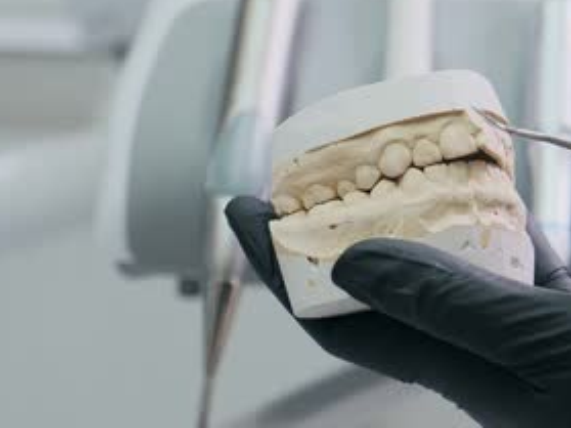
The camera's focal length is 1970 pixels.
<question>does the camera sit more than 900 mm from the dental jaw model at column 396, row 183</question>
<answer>no</answer>
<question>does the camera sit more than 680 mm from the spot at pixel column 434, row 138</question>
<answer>no</answer>
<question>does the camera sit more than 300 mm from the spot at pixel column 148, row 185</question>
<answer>yes</answer>
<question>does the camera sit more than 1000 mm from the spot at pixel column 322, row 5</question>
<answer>no</answer>
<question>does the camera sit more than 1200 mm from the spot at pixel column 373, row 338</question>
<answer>no</answer>
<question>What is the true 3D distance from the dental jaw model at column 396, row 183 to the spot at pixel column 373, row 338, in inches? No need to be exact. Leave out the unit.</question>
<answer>2</answer>
